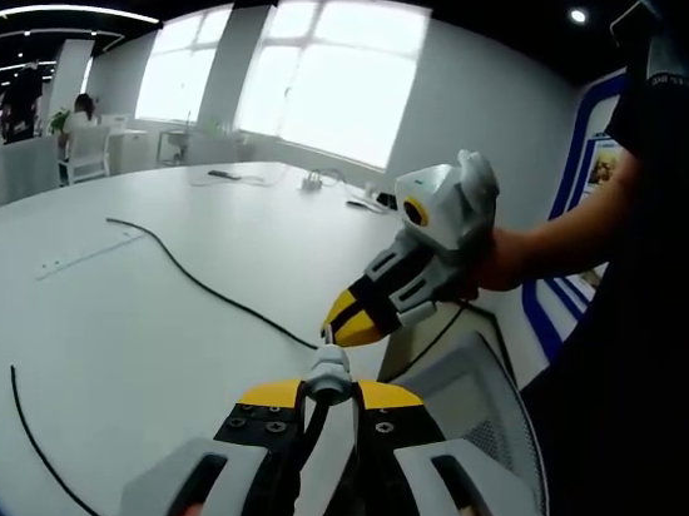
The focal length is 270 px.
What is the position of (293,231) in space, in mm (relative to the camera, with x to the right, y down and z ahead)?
(-154, -83, 796)

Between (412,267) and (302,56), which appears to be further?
(302,56)

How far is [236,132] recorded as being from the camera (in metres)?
2.72

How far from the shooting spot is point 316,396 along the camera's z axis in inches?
4.18

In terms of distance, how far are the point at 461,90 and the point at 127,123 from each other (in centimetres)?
402.3

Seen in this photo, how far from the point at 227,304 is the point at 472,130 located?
2471 millimetres

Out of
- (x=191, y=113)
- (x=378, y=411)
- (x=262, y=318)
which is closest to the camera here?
(x=378, y=411)

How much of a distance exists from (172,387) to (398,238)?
0.31 meters

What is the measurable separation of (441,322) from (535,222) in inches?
53.39

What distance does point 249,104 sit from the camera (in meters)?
2.61

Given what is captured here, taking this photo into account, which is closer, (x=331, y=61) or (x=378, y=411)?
(x=378, y=411)

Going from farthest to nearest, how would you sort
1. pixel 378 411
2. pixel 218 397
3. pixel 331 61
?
pixel 331 61, pixel 218 397, pixel 378 411

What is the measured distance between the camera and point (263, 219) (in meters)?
0.80

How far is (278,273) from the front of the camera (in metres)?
0.55

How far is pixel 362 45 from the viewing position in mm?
2059

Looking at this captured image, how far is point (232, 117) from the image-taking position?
8.638 ft

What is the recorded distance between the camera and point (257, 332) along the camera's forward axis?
375mm

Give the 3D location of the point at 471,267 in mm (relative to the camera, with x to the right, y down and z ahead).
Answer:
(111, 8, 212)

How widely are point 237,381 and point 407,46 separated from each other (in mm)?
2882

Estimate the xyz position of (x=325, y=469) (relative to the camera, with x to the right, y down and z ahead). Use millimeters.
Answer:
(-17, 225, 216)

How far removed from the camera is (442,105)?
2038 millimetres

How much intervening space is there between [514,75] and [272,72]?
8.476 ft

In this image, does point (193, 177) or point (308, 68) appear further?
point (308, 68)
